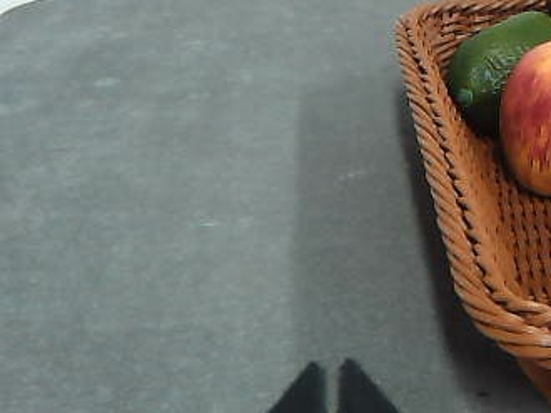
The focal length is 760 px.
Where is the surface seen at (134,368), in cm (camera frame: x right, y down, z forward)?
(-5.4, 6.2, 29.7)

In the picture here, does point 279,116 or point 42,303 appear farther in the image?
point 279,116

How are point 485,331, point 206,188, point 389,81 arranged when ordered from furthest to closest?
1. point 389,81
2. point 206,188
3. point 485,331

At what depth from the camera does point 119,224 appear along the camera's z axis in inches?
15.08

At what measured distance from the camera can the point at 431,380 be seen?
275 mm

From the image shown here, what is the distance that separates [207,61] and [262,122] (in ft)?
0.379

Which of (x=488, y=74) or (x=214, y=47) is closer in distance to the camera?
(x=488, y=74)

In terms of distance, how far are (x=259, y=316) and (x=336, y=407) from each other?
2.35 inches

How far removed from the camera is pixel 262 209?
0.382 metres

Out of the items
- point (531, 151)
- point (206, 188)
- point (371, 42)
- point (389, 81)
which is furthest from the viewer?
point (371, 42)

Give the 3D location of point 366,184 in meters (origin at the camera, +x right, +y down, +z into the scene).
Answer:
(0.047, -0.011, 0.392)

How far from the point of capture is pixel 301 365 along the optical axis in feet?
0.947

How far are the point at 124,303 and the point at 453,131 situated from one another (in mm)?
158

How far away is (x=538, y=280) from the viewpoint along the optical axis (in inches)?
11.80

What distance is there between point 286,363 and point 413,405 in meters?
0.052

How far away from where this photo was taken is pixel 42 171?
435 millimetres

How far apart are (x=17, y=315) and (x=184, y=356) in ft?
0.264

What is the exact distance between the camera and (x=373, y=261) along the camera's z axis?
338 mm

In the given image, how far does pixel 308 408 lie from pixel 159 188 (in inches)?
12.42

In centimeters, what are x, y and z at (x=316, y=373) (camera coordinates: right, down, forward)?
(0.6, 2.6, 11.7)

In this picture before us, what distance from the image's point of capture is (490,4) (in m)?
0.430

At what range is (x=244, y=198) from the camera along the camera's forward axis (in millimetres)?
392

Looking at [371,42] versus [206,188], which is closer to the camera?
[206,188]
